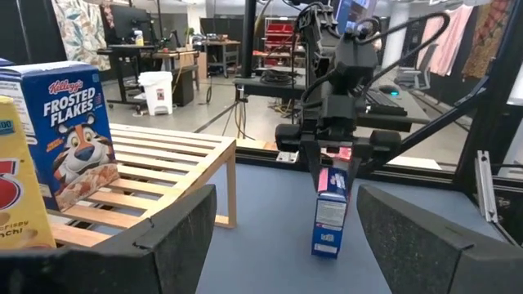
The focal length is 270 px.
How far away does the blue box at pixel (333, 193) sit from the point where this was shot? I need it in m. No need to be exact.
around 0.36 meters
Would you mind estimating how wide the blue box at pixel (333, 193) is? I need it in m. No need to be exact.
around 0.04 meters
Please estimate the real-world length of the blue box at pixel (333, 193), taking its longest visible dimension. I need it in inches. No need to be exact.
around 5 inches
